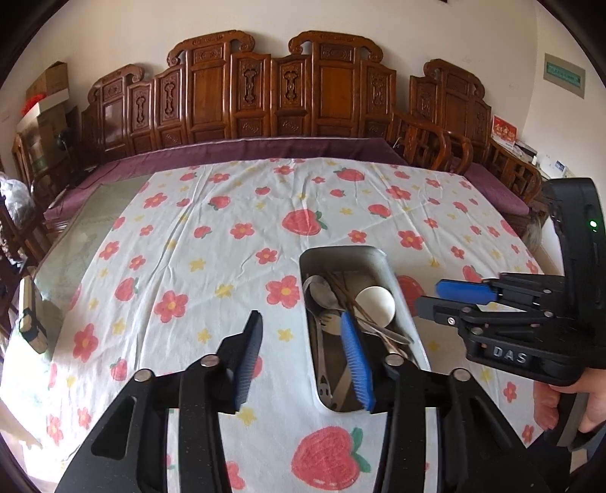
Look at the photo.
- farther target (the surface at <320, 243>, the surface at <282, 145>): The surface at <282, 145>
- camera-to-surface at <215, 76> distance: 91.7 cm
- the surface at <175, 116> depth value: 101.1 cm
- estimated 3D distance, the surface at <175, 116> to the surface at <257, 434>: 146.4 cm
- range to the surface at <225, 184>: 53.2 cm
